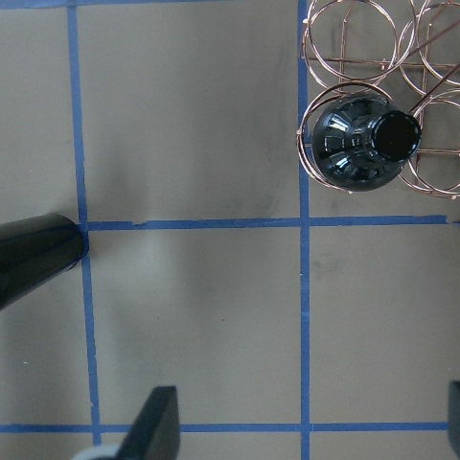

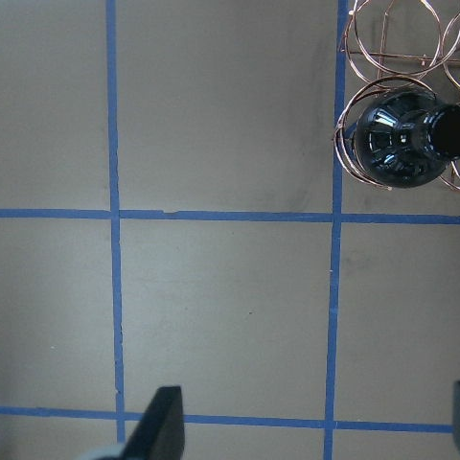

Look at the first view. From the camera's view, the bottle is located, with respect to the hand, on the right.
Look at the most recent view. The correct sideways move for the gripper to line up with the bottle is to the right.
